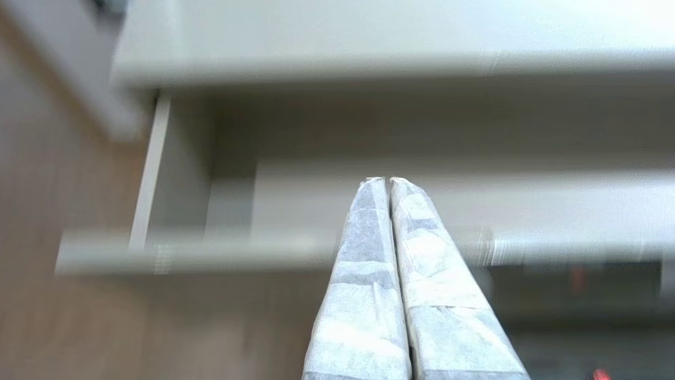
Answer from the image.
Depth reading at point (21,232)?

40.2 inches

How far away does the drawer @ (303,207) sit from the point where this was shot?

23.0 inches

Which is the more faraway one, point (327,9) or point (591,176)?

point (591,176)

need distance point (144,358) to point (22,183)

22.2 inches

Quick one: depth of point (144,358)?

34.2 inches

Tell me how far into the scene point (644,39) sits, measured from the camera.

16.9 inches

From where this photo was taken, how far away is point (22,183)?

42.7 inches

